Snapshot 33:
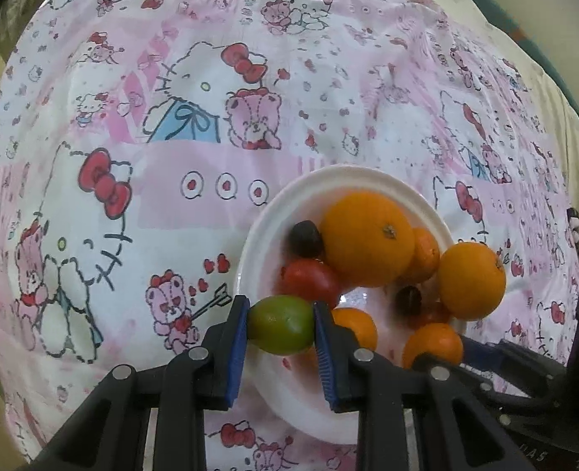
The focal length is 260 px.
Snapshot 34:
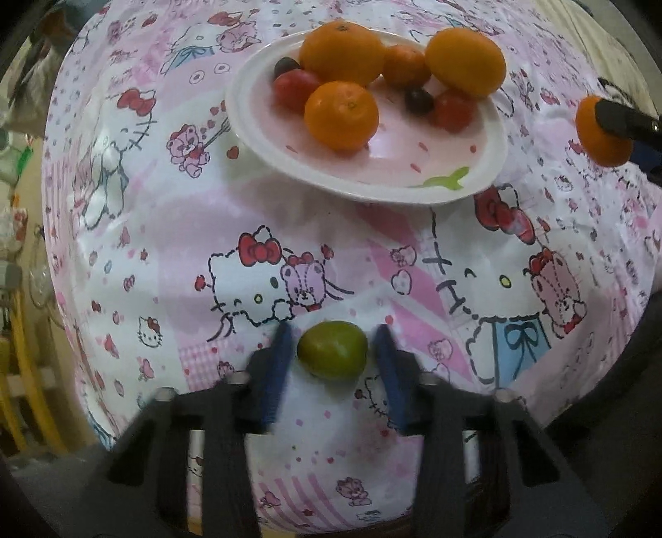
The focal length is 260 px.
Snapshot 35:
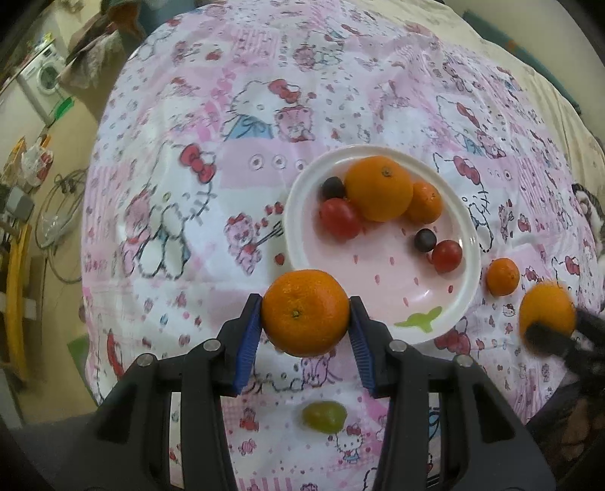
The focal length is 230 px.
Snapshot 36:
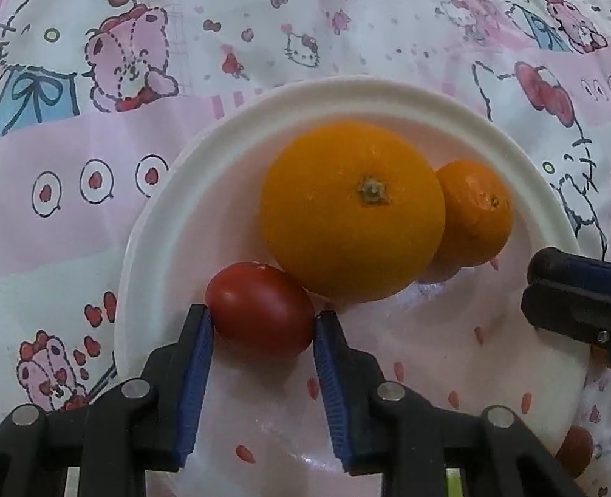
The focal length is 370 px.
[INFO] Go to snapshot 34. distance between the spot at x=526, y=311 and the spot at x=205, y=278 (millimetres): 190
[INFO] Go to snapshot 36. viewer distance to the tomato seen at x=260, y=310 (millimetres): 114
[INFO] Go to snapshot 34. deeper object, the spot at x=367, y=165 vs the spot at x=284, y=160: spot at x=367, y=165
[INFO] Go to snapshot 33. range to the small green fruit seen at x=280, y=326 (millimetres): 104
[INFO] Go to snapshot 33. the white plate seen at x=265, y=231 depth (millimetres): 150
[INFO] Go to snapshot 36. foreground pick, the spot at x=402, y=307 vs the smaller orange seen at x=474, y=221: smaller orange seen at x=474, y=221
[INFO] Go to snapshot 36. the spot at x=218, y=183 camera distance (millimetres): 129
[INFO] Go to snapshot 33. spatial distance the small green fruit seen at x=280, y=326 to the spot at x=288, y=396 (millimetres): 58
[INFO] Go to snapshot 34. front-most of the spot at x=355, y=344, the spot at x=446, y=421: spot at x=446, y=421
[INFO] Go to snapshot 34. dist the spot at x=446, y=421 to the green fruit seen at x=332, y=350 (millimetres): 59
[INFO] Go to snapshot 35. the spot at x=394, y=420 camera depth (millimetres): 44
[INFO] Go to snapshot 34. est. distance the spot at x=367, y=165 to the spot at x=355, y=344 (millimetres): 102
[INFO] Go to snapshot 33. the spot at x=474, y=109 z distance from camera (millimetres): 282
